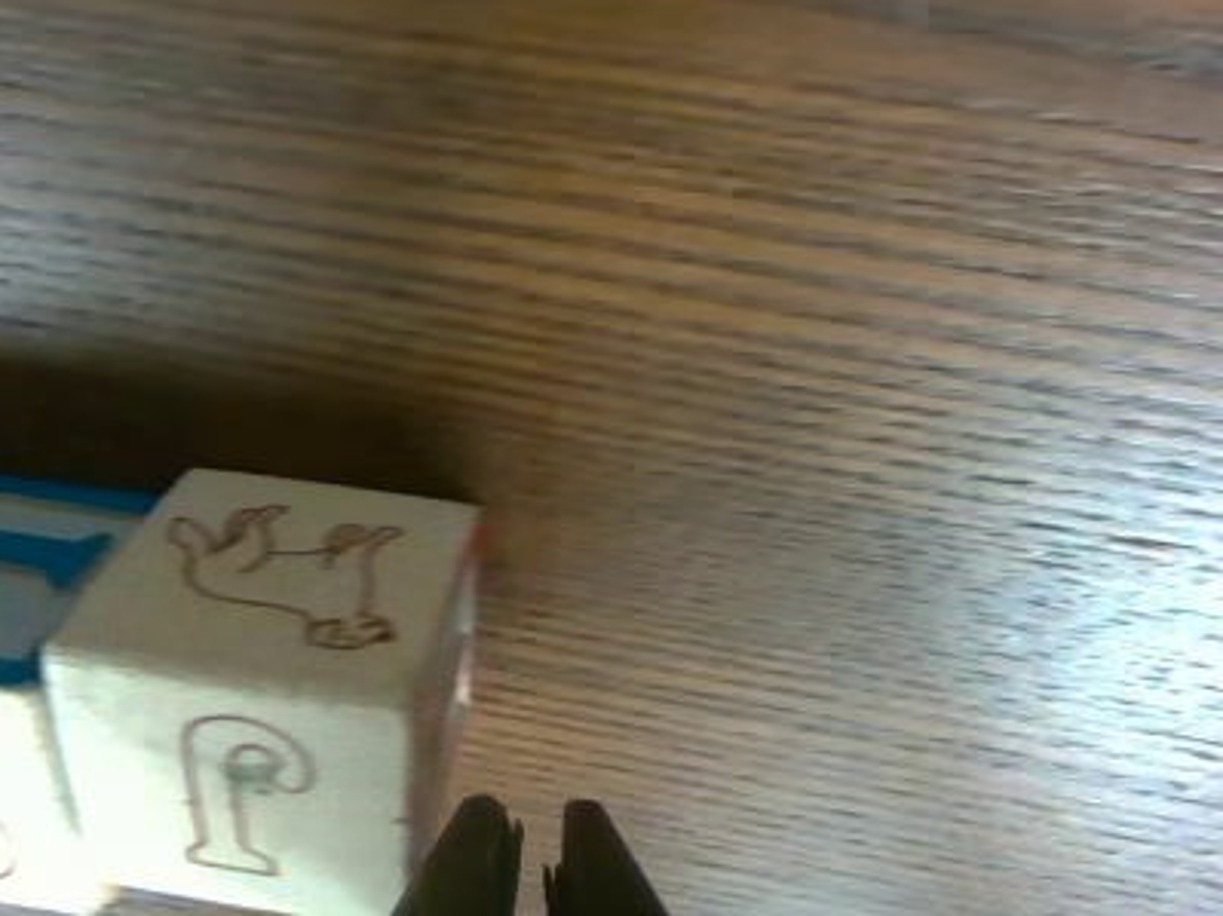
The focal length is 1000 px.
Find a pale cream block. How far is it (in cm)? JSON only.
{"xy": [262, 641], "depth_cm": 8.1}
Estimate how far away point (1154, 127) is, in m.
0.075
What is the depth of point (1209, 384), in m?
0.085
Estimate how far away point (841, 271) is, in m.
0.084
